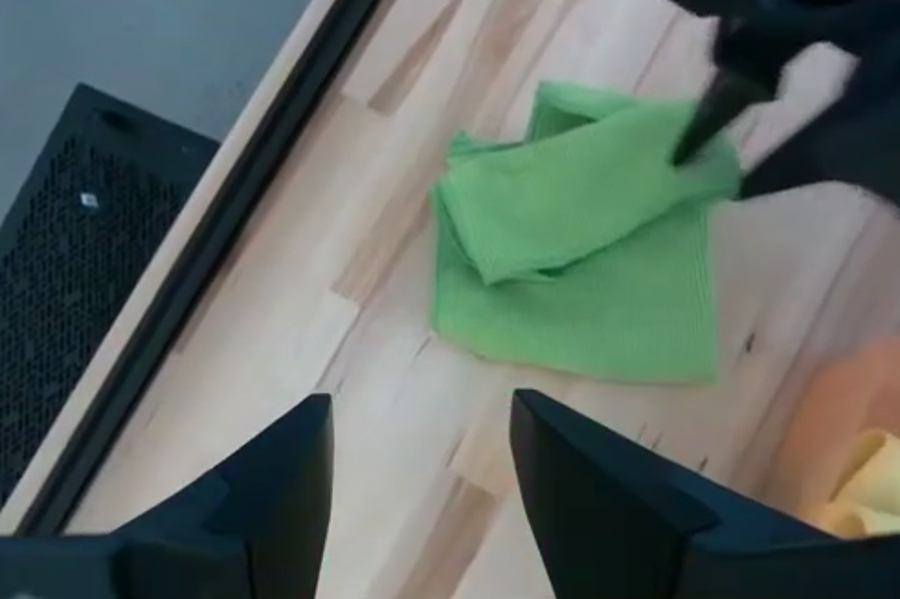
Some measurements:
Which side of the yellow towel at (x=891, y=480) are the gripper jaws on in the image, right or left?
Left.
Moving 5 cm along the pointing direction, do the gripper's fingertips undershoot the yellow towel at (x=891, y=480)? (yes/no)
Yes.
Can you tell me which way the gripper should slide sideways to line up with the green towel at (x=572, y=217)?
Right.
Relative to the photo, should the green towel at (x=572, y=217) be pushed down or up so it arrives at the yellow towel at (x=891, y=480)?
Down.
Does a forward move of 20 cm take the gripper's fingertips past the green towel at (x=572, y=217)? (yes/no)
No.
